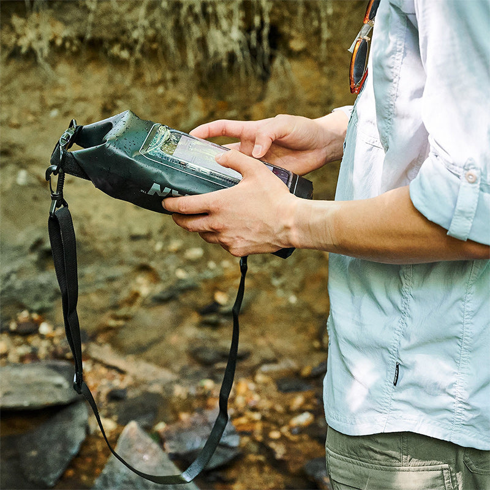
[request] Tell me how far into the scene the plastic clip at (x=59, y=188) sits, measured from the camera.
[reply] About 881 millimeters from the camera.
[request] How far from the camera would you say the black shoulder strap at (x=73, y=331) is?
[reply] It's roughly 925 millimeters from the lens.
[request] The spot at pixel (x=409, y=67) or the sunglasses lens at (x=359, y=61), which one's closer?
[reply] Going with the spot at pixel (x=409, y=67).
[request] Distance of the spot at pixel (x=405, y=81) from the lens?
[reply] It's about 740 millimeters away.
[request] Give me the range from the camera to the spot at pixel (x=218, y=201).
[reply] That's 841 millimeters.
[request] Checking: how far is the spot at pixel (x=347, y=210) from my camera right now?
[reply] That's 769 millimeters.
